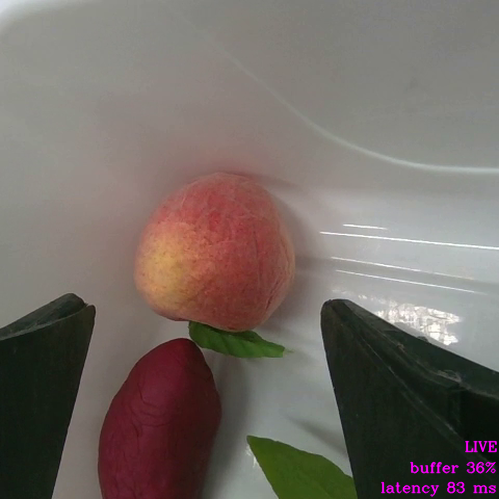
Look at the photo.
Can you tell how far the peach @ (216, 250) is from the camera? 17.2 centimeters.
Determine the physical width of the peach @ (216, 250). Something like 6.7 centimeters.
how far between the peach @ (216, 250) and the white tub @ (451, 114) It's about 9.0 centimeters.
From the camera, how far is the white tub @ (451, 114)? 13.0 centimeters from the camera.
